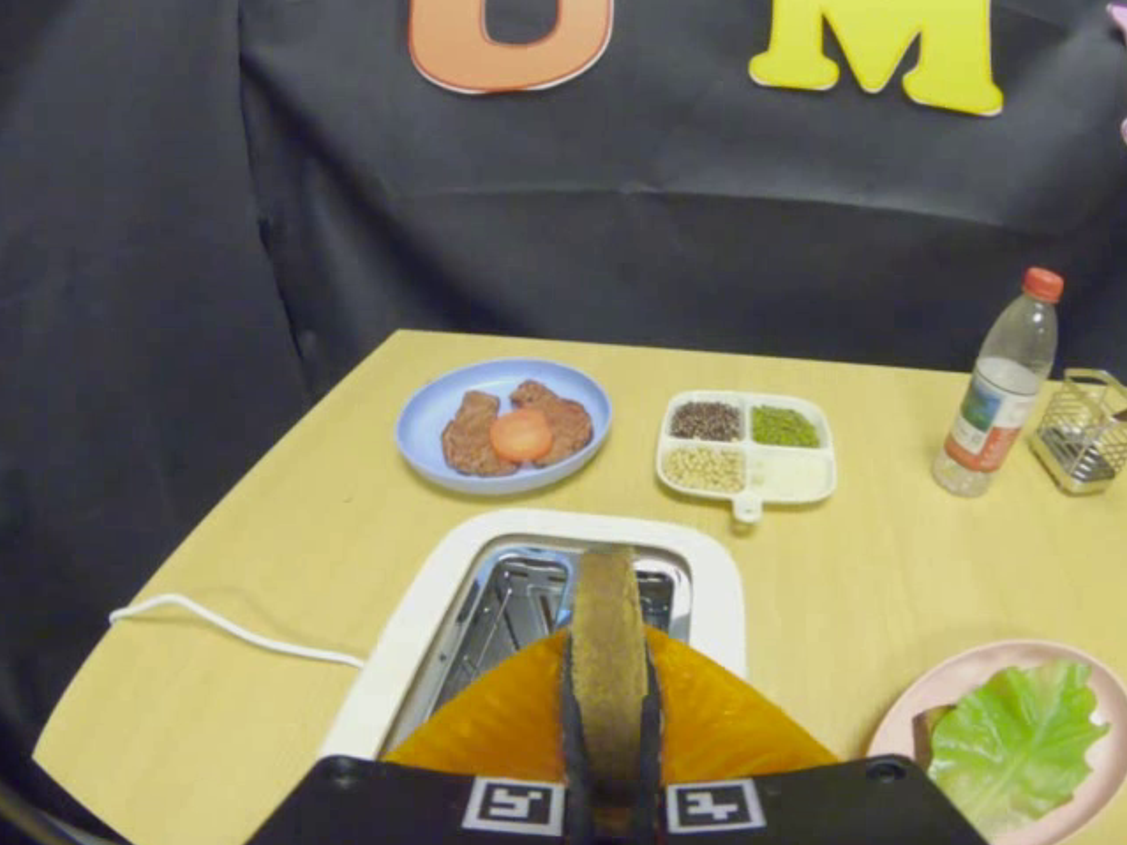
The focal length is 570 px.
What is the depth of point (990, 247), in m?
0.657
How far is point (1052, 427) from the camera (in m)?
0.462
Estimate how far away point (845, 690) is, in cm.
28.2
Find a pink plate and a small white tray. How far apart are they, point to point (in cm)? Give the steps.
Pink plate: pixel (976, 664), depth ~ 26.0 cm
Small white tray: pixel (789, 470), depth ~ 46.1 cm
Gap across the image ~ 14.3 cm
Depth gap = 46.1 - 26.0 = 20.1 cm
Straight-line distance = sqrt(gap across the image**2 + depth gap**2) = sqrt(14.3**2 + 20.1**2) = 24.7 cm
